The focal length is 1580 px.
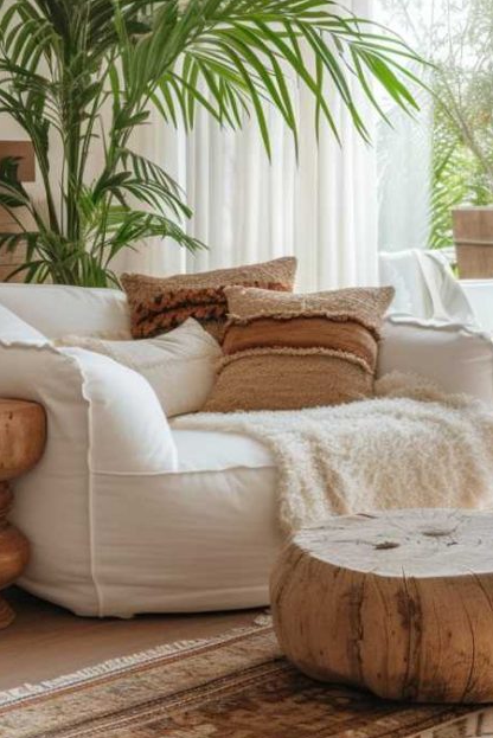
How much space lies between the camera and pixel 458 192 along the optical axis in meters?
5.21

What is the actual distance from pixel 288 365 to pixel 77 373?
0.74m

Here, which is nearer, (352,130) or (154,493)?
(154,493)

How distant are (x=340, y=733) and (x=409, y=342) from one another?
1547 millimetres

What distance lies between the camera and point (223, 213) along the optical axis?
5.57 metres

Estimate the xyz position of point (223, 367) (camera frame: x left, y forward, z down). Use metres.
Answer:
(0.06, 4.09, 0.00)

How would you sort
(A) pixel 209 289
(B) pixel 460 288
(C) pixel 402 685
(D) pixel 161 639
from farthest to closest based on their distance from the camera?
(B) pixel 460 288
(A) pixel 209 289
(D) pixel 161 639
(C) pixel 402 685

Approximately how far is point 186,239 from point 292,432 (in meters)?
1.53

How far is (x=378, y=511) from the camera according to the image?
347 cm

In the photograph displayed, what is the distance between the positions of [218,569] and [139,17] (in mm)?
2069

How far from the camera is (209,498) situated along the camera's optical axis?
3490mm

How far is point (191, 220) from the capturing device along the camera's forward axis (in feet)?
18.5

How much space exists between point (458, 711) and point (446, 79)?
112 inches

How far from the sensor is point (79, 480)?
3.47 m

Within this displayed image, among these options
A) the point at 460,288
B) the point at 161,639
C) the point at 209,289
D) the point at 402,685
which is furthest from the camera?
the point at 460,288

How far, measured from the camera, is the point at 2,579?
345 centimetres

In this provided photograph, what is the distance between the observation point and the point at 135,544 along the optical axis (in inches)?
137

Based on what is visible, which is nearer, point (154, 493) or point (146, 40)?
point (154, 493)

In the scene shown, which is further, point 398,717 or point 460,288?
point 460,288

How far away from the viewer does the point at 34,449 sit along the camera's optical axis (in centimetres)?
347

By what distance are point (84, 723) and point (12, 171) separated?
8.44ft

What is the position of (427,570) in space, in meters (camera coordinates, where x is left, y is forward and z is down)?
(-0.32, 2.84, 0.36)

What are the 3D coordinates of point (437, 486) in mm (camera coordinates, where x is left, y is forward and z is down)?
(-450, 3732, 275)
